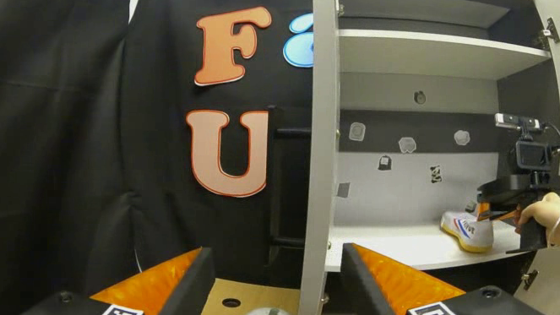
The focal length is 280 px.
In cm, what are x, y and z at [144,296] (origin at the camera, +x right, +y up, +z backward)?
(-5.6, -7.0, -9.1)

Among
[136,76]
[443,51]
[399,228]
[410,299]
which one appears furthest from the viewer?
[136,76]

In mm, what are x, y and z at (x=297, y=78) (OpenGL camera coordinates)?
(55, 272, -783)

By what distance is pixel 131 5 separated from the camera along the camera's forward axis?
847 millimetres

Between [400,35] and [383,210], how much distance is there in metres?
0.485

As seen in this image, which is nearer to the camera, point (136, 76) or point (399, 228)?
point (399, 228)

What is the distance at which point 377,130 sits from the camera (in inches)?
24.68

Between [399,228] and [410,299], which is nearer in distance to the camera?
[410,299]

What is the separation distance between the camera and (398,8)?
1.717 ft

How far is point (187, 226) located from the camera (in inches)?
37.37

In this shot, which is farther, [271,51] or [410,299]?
[271,51]

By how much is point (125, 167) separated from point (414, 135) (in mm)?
1006

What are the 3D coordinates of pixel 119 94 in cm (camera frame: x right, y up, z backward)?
(-63.7, 26.7, -90.6)

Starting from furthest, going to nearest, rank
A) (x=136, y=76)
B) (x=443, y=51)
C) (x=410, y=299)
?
(x=136, y=76) > (x=443, y=51) > (x=410, y=299)

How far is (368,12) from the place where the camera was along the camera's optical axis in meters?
0.567

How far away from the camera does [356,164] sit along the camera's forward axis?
2.141 ft

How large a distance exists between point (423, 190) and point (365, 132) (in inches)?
9.34

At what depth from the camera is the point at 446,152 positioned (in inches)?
23.64

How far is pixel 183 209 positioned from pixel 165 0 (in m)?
0.921

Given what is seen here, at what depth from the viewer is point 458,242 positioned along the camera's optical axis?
44.7cm

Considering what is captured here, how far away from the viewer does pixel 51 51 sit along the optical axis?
53.4 cm

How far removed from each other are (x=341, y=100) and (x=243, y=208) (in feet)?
1.681

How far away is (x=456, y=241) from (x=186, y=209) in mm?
853
